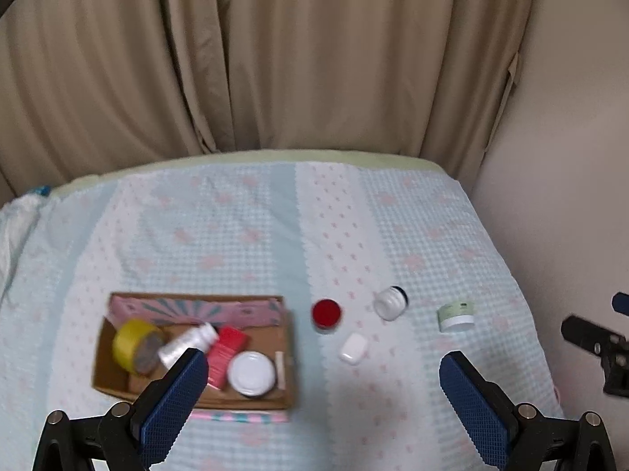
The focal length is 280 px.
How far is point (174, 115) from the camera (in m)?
0.640
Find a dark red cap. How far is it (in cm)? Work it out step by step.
Position in the image: (326, 311)
Edge pixels: (311, 314), (341, 314)
Size in the image = 341 - 311 = 30 px
True size ≈ 5.1 cm
Distance = focal length · true size / size in the image = 280 · 5.1 / 30 = 47.6 cm
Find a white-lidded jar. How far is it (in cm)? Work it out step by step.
Position in the image: (391, 303)
Edge pixels: (376, 313), (405, 293)
Size in the image = √((405 - 376)² + (313 - 293)²) = 35 px
True size ≈ 6.4 cm
Distance = focal length · true size / size in the image = 280 · 6.4 / 35 = 51.2 cm
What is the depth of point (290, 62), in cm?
58.5
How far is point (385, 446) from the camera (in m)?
0.369
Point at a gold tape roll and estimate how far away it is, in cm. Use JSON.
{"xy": [137, 342], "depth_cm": 33.8}
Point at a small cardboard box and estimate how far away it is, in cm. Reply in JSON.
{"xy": [112, 380], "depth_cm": 32.8}
